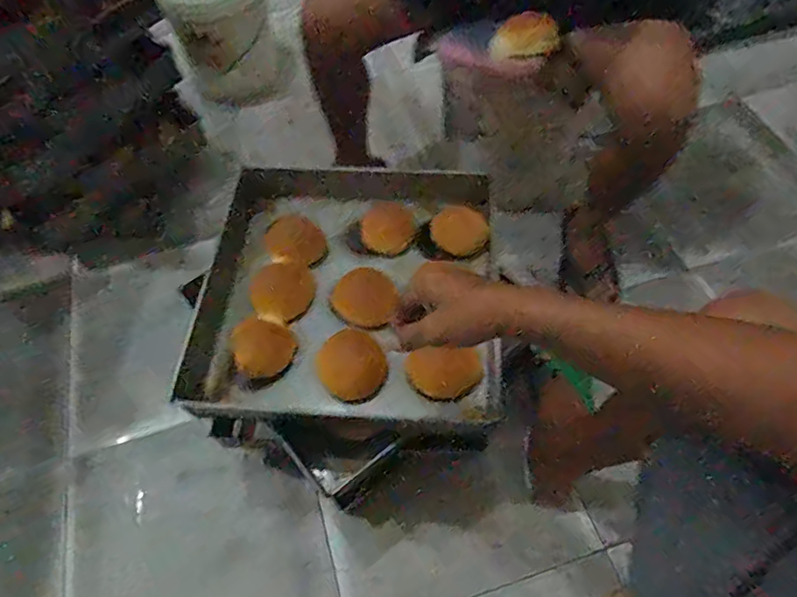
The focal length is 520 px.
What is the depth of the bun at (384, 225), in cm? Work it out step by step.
Edges: (360, 228), (416, 228)
True span ~ 9.2 cm
Span in pixels = 416 - 360 = 56 px
Distance from the camera = focal length * true span / span in pixels = 520 * 9.2 / 56 = 85.4 cm
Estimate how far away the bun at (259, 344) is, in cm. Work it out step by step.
Edges: (229, 346), (298, 346)
True span ~ 10.0 cm
Span in pixels = 298 - 229 = 69 px
Distance from the camera = focal length * true span / span in pixels = 520 * 10.0 / 69 = 75.4 cm
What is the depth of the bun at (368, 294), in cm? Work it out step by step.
Edges: (328, 299), (399, 299)
True span ~ 11.0 cm
Span in pixels = 399 - 328 = 71 px
Distance from the camera = focal length * true span / span in pixels = 520 * 11.0 / 71 = 80.6 cm
